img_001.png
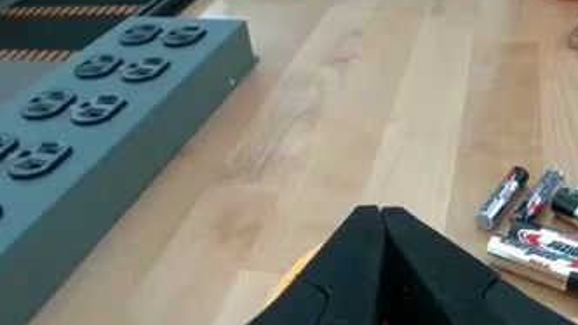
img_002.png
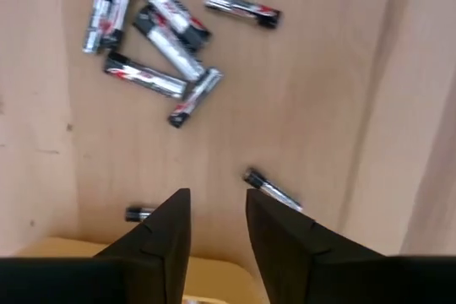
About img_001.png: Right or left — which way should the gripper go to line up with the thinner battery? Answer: right
